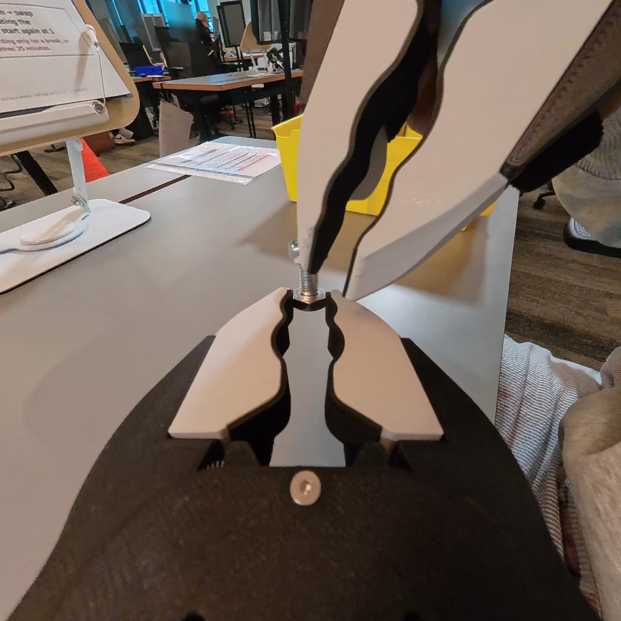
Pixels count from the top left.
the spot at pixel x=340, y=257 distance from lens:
315 mm
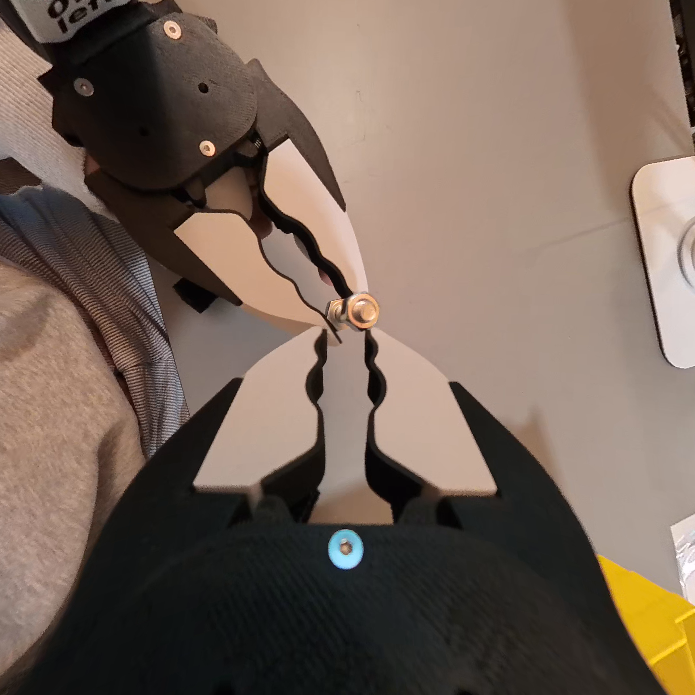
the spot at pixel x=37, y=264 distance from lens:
264 mm
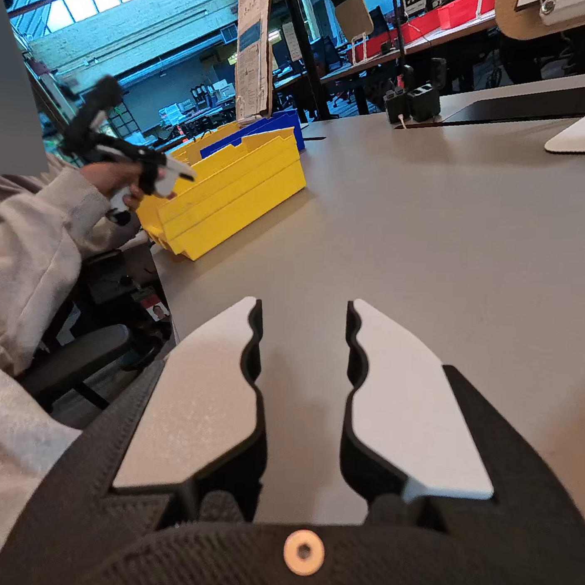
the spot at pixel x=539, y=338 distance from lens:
209 mm
